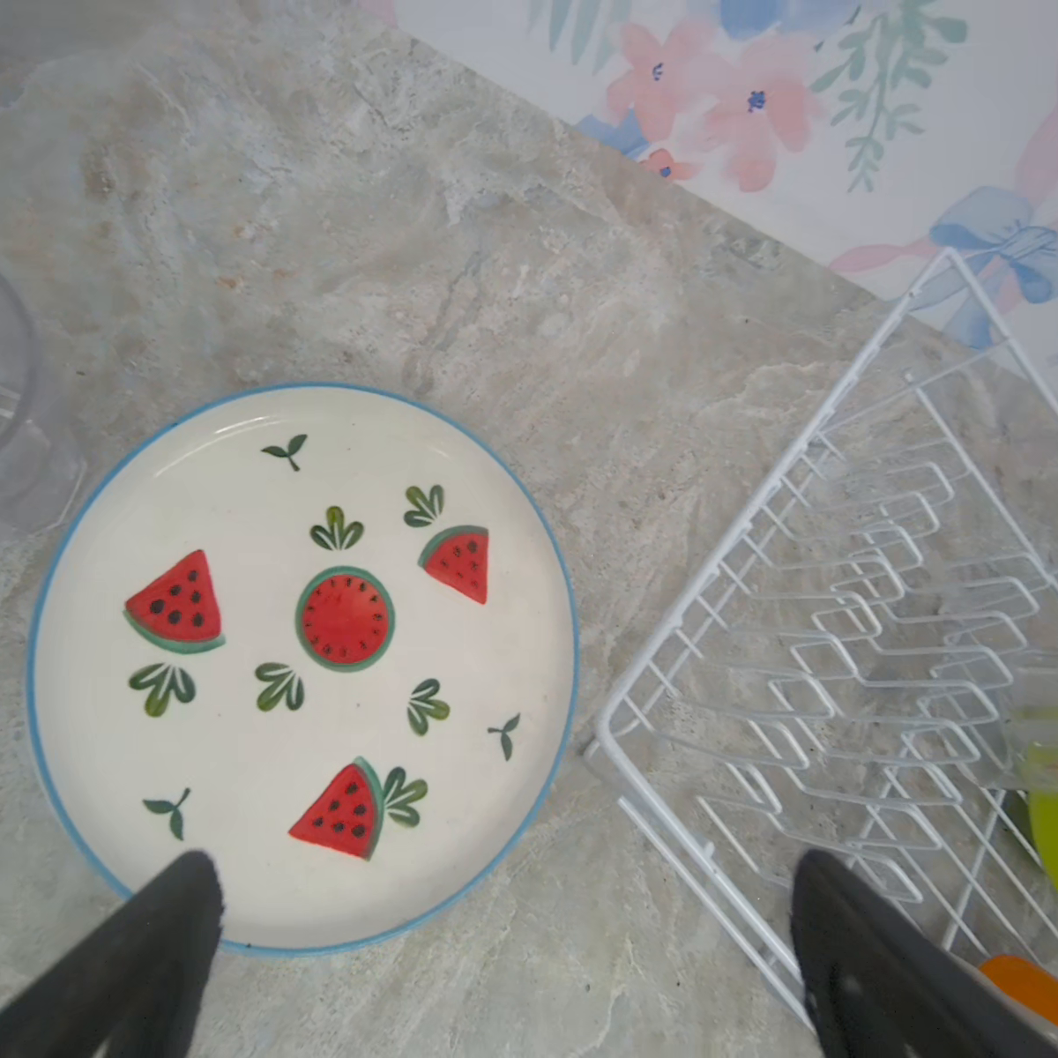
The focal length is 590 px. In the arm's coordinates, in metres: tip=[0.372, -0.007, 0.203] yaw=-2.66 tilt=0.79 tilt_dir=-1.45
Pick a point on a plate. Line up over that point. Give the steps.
Plate: at (305, 644)
Where the gripper would land: (364, 783)
Offset right in the image ≈ -0.027 m
Offset up in the image ≈ 0.051 m
Image right, in the arm's axes = (cos(yaw), sin(yaw)) = (cos(-2.66), sin(-2.66)) = (-0.886, -0.463)
Image up, in the arm's axes = (-sin(yaw), cos(yaw)) = (0.463, -0.886)
Move = offset right × image right + offset up × image up = -0.027 × (-0.886, -0.463) + 0.051 × (0.463, -0.886) = (0.048, -0.033) m
New position = tip + move = (0.372, -0.007) + (0.048, -0.033) = (0.420, -0.040) m
Length of the move = √(0.048² + (-0.033)²) = 0.058 m
Lined up to begin with (within 0.02 m)? 0.058 ≥ 0.02, so no
